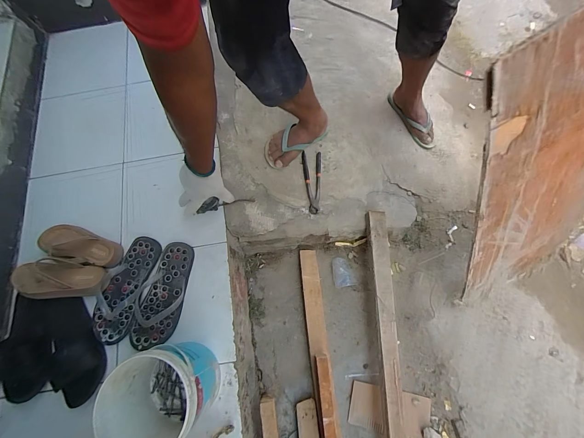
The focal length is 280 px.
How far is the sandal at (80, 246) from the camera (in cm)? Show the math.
Endpoints: (39, 235), (123, 255)
Actual size ≈ 22.9 cm
Size in pixels = √((123 - 39)² + (255 - 235)²) = 86 px
Depth = focal length × actual size / size in pixels = 280 × 22.9 / 86 = 74.6 cm
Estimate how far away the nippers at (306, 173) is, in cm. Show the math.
Endpoints: (316, 153), (316, 214)
Actual size ≈ 19.9 cm
Size in pixels = 214 - 153 = 61 px
Depth = focal length × actual size / size in pixels = 280 × 19.9 / 61 = 91.3 cm
